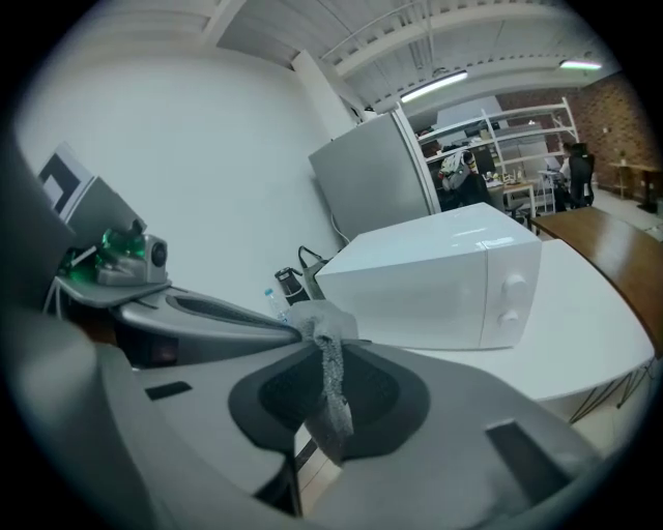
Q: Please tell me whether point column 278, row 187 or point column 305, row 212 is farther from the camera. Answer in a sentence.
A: Looking at point column 278, row 187 and point column 305, row 212, the one further back is point column 305, row 212.
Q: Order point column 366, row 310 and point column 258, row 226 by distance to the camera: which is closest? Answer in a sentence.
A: Of point column 366, row 310 and point column 258, row 226, the camera is closer to point column 366, row 310.
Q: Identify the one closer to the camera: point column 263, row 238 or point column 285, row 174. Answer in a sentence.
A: Measured from the camera, the closer of point column 263, row 238 and point column 285, row 174 is point column 263, row 238.
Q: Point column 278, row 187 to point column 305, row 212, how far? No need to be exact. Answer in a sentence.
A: The estimated distance from point column 305, row 212 to point column 278, row 187 is 20 cm.
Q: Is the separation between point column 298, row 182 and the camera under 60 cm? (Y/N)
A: N
